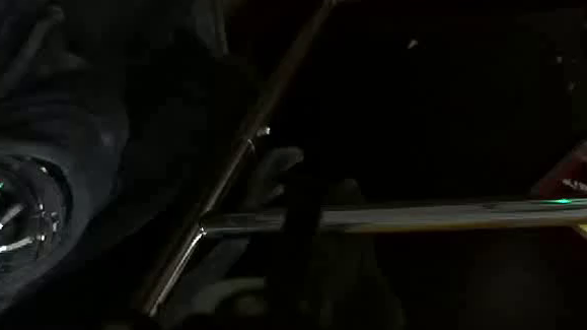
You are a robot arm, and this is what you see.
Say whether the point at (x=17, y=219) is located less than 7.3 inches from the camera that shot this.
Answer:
No.
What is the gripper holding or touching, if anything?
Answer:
Can't tell, too dark
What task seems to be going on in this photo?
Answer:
The scene is too dark to tell what task is being done.
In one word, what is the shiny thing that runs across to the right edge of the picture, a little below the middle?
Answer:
Bar
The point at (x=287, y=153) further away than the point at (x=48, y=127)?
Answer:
Yes.
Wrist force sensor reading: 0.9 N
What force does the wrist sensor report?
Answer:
0.9 N
